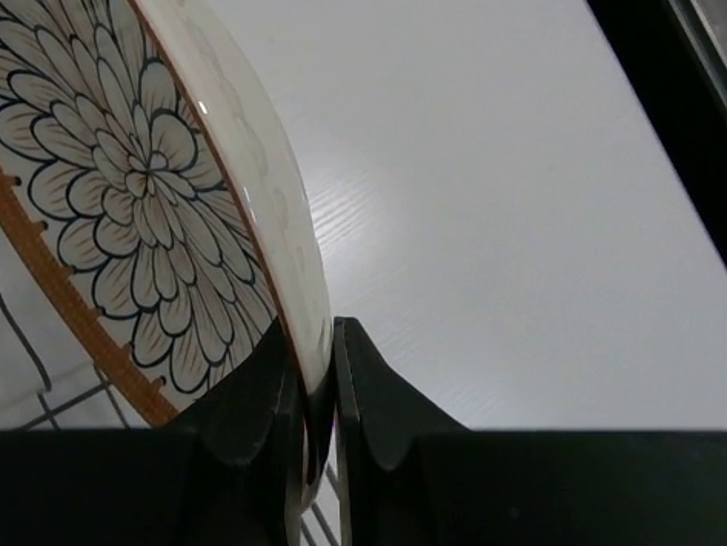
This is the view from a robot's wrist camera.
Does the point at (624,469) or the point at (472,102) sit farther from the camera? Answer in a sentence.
Of the pair the point at (624,469) and the point at (472,102), the one farther out is the point at (472,102).
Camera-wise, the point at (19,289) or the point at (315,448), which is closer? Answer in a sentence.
Between the point at (315,448) and the point at (19,289), the nearer to the camera turns out to be the point at (315,448).
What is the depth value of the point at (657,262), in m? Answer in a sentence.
From the viewpoint of this photo, the point at (657,262) is 0.489m away.
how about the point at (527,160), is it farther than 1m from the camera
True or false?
false
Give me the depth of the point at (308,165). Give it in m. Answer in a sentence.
The point at (308,165) sits 0.383m from the camera.
